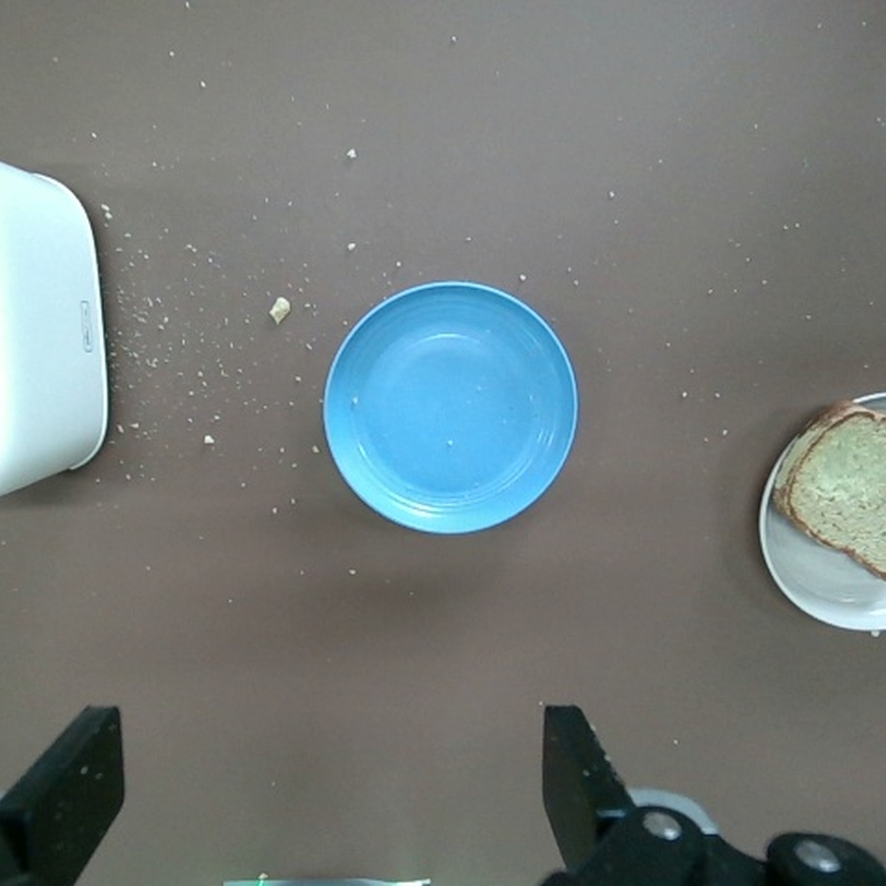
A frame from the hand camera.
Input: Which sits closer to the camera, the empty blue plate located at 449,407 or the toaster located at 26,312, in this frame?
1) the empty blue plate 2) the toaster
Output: 2)
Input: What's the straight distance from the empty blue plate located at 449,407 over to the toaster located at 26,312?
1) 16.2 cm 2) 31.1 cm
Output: 2)
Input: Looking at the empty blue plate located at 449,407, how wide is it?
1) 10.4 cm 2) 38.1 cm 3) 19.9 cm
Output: 3)
